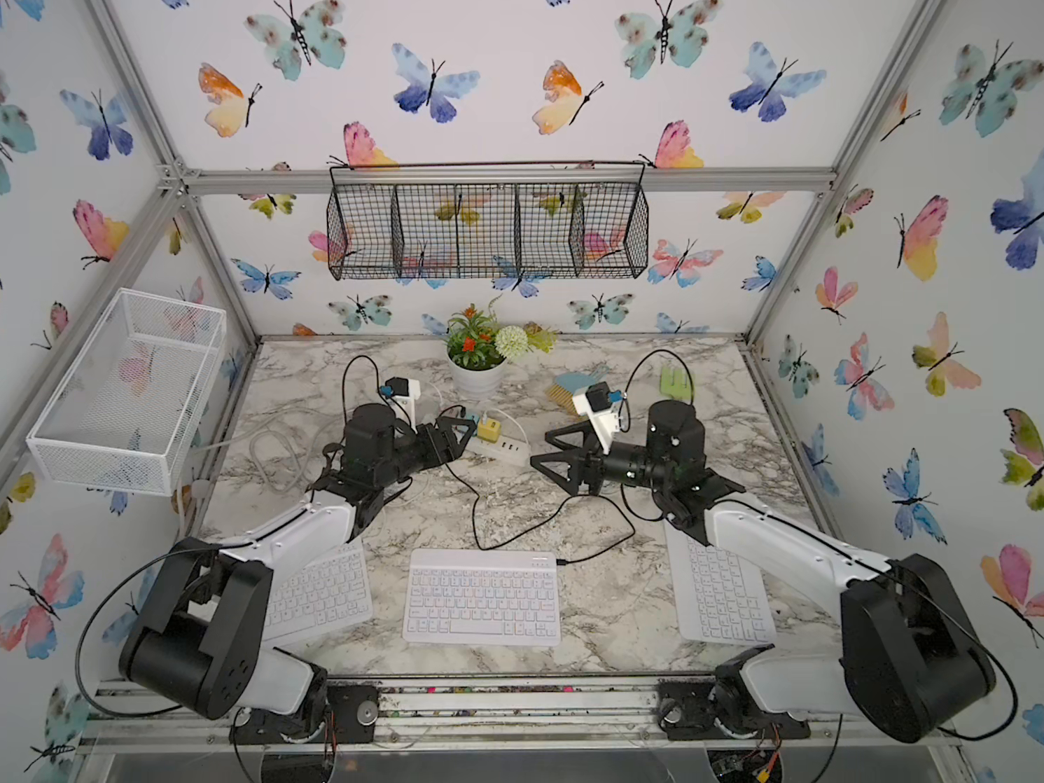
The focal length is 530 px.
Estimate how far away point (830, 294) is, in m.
1.01
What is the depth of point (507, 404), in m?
1.11
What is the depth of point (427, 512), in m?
0.96
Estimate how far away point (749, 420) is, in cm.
109.0
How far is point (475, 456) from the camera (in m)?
1.03
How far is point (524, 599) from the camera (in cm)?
85.7
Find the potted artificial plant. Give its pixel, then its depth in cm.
(478, 351), 100.6 cm
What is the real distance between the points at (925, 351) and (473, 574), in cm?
77.0
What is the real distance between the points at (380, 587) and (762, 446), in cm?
77.8
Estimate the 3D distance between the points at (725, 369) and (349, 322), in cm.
87.0
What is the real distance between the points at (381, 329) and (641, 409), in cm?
61.7
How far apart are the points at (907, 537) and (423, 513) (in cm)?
78.3
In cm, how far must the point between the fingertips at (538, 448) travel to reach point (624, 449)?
12.7
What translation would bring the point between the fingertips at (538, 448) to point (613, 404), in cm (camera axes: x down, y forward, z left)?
-6.8, -7.1, -9.4
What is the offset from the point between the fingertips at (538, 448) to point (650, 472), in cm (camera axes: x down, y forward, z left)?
1.9, -10.2, -13.4
